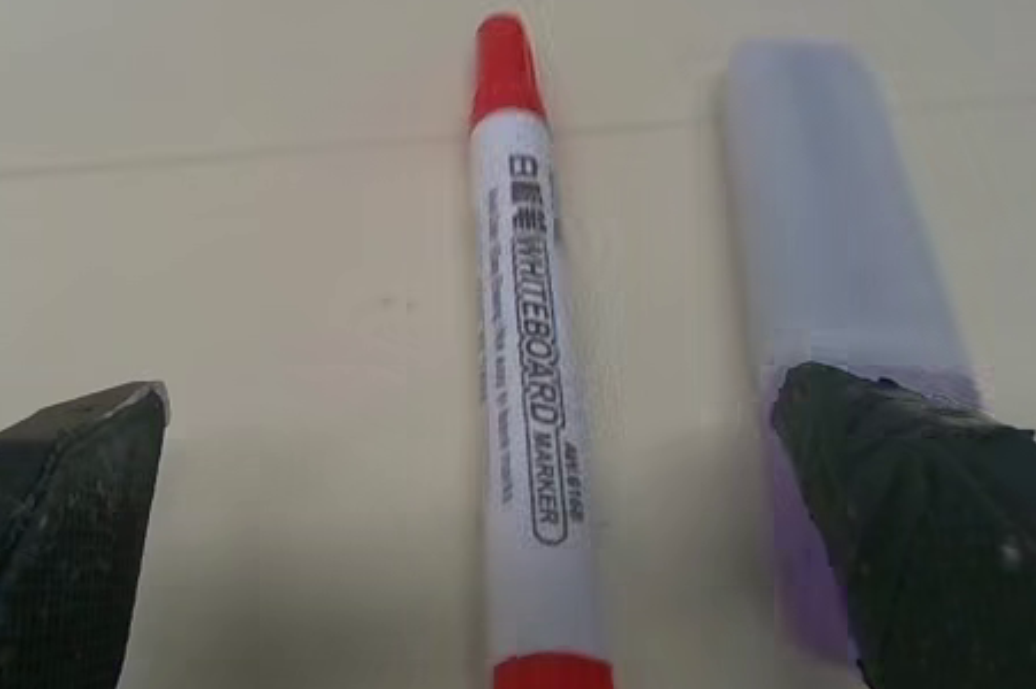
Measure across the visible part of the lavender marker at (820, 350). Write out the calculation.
True size ≈ 3.1 cm
Edge pixels: (746, 360), (958, 332)
Apparent size = √((958 − 746)² + (360 − 332)²) = 214 px
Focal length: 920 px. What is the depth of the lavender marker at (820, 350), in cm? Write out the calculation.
Distance = focal length × true size / apparent size = 920 × 3.1 / 214 = 13.3 cm
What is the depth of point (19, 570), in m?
0.07
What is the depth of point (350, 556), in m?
0.12
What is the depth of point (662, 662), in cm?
11.4
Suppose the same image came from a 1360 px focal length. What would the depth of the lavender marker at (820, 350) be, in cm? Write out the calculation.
Distance = focal length × true size / apparent size = 1360 × 3.1 / 214 = 19.7 cm
